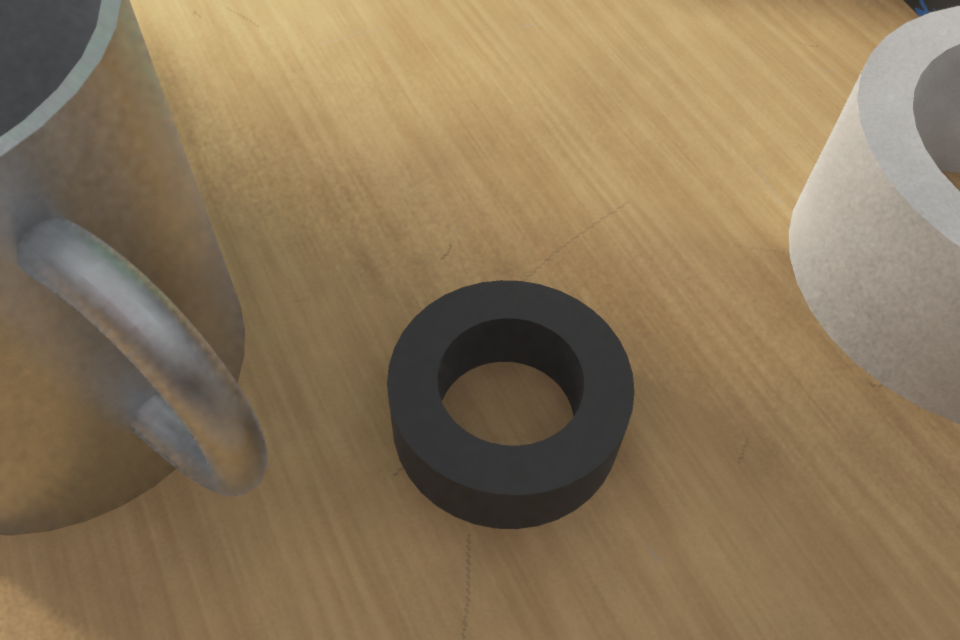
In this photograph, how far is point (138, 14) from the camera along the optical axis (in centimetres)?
28.0

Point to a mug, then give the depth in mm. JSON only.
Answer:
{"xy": [152, 218], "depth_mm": 147}

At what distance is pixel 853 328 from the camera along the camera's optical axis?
8.06 inches

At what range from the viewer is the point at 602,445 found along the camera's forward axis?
0.174m

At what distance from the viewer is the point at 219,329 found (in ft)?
0.609

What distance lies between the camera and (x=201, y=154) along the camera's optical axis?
24.4 cm

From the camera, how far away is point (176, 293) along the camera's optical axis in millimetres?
162

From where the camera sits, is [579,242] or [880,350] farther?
[579,242]

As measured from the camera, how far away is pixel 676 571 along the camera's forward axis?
17.8 cm

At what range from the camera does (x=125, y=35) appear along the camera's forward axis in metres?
0.132

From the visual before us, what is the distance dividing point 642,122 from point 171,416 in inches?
6.46

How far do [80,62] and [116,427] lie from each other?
2.86 inches

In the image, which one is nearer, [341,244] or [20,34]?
[20,34]

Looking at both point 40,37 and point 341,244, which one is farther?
point 341,244

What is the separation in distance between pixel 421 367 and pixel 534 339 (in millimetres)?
29

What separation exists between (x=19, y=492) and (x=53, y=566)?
0.070 feet

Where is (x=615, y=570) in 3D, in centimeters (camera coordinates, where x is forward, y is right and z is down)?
(17.8, 2.9, 5.3)

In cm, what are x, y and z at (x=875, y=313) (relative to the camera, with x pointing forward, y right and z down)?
(19.6, 9.3, -0.2)
